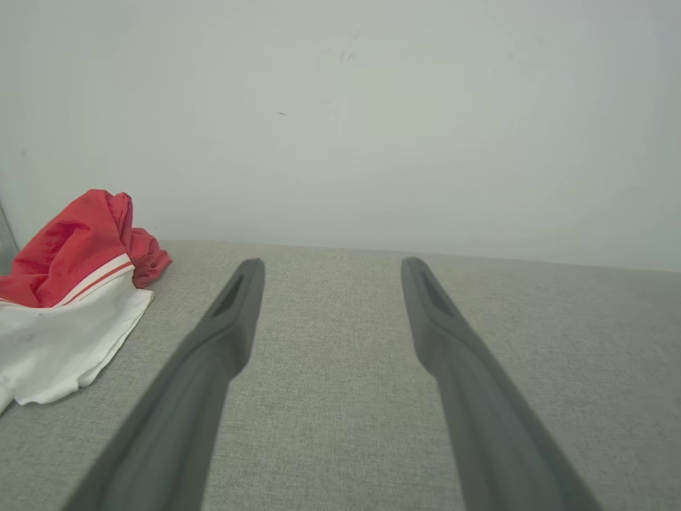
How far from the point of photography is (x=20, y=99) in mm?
610

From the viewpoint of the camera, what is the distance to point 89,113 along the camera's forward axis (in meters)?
0.616

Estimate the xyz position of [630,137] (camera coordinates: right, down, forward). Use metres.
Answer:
(0.504, -0.205, 0.567)

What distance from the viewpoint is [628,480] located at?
0.689 ft

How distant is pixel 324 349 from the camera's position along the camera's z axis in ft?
0.993

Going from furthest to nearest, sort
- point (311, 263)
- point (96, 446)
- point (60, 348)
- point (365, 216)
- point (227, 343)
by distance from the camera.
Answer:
point (365, 216) > point (311, 263) > point (60, 348) > point (96, 446) > point (227, 343)

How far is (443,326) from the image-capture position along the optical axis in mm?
77

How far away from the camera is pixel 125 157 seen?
0.650 metres

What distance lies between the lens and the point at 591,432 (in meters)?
0.238

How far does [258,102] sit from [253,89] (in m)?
0.023

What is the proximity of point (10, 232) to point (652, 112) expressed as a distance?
1295 mm

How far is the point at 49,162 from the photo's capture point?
0.667 metres

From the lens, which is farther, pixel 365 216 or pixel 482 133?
pixel 365 216

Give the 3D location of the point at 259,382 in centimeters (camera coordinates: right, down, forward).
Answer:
(-6.2, 9.9, 27.2)

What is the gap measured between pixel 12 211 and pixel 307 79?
704 millimetres

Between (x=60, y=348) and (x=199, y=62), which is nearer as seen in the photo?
(x=60, y=348)

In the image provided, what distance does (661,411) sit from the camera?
251 millimetres

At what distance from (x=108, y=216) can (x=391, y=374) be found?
1.008 ft

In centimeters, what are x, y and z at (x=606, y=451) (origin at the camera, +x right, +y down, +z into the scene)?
(18.0, 13.3, 22.6)

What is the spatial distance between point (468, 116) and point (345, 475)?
22.00 inches

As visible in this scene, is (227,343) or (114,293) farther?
(114,293)

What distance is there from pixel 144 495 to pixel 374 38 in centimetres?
61.6

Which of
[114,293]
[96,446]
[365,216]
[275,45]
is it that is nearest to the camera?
[96,446]
